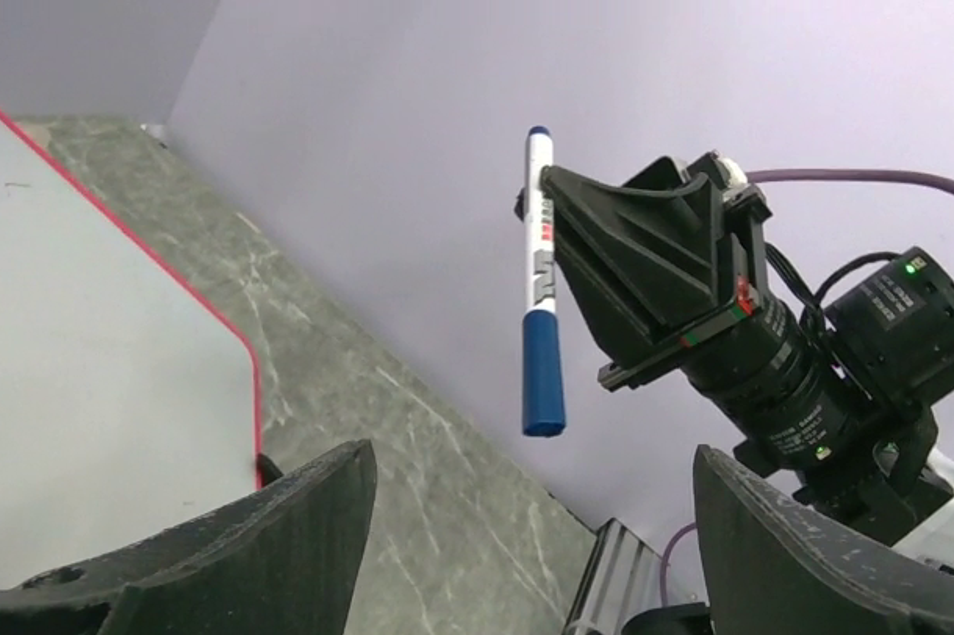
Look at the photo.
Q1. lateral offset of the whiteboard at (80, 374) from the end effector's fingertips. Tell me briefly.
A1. 0.252 m left or so.

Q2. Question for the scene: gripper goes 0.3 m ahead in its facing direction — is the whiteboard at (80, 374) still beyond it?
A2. no

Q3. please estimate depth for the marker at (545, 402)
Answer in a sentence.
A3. Its depth is about 0.187 m.

